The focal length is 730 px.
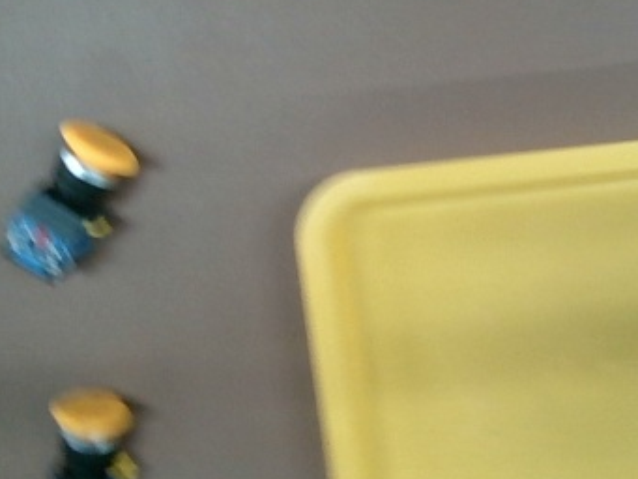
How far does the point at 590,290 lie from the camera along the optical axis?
1.308ft

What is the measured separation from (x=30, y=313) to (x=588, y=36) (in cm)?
34.8

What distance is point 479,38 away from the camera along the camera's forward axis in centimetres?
38.1

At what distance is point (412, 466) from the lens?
1.410ft

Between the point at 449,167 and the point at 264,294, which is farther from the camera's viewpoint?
the point at 264,294

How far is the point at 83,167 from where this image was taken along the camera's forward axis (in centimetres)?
38.5

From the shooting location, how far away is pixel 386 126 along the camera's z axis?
0.40 meters

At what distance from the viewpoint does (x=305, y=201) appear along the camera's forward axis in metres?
0.41

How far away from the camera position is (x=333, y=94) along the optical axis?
39.5 cm

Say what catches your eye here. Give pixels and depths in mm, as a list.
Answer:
- yellow tray (620, 358): 404 mm
- yellow buttons (70, 199): 393 mm

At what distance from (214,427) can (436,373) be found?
5.33 inches

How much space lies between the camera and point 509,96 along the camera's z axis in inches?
15.14

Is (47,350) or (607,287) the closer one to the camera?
(607,287)

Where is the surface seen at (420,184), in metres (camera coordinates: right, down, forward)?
(0.053, -0.029, 0.374)

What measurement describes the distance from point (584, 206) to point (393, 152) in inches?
4.37

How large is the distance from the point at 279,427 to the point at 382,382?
6.7cm

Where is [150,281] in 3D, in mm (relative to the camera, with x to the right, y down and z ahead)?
(-93, 24, 425)

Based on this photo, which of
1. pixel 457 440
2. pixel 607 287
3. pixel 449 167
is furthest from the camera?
pixel 457 440
